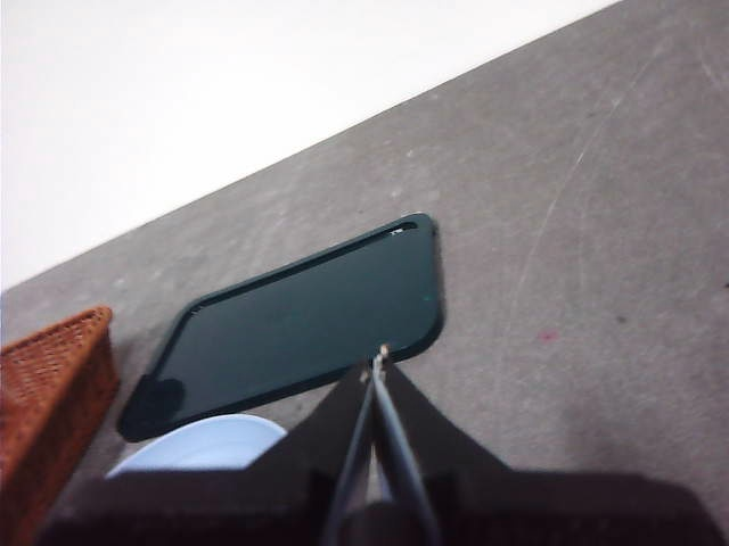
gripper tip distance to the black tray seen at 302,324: 27.2 cm
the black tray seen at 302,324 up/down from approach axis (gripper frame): down 10.7 cm
